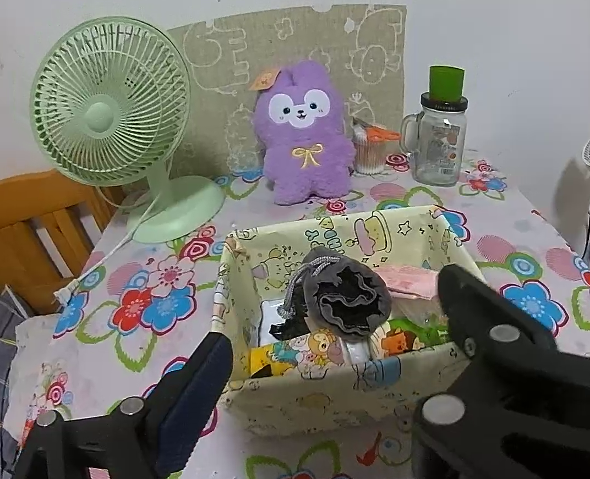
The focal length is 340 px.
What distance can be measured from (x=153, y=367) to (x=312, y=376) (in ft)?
0.698

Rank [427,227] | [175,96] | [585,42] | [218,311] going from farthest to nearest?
1. [585,42]
2. [175,96]
3. [427,227]
4. [218,311]

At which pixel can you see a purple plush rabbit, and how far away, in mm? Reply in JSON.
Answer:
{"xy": [304, 133], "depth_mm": 468}

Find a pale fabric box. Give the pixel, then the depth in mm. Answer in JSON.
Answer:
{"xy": [344, 387], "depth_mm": 180}

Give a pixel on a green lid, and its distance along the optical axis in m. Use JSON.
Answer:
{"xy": [446, 84], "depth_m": 0.410}

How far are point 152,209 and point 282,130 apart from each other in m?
0.235

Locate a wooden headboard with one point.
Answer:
[3,227]

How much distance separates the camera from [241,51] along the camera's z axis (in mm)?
493

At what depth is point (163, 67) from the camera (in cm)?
32.4

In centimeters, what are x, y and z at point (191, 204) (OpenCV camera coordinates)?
(-16.3, -5.4, 51.1)

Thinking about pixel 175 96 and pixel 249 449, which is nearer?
pixel 249 449

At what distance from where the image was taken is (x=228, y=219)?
1.641 feet

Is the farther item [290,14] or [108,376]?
[290,14]

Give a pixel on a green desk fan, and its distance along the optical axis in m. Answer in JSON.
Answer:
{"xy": [113, 117], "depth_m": 0.325}

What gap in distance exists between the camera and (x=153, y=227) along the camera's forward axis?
483mm

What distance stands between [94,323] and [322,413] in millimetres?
317

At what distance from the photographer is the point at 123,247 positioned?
485 millimetres

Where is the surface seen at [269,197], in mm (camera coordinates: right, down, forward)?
(-41, -65, 533)

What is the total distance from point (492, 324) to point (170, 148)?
0.416 metres

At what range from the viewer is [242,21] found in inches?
18.12

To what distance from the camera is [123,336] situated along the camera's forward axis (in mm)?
346

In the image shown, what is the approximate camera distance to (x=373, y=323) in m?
0.236

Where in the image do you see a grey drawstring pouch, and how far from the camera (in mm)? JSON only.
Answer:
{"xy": [344, 293], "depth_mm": 233}
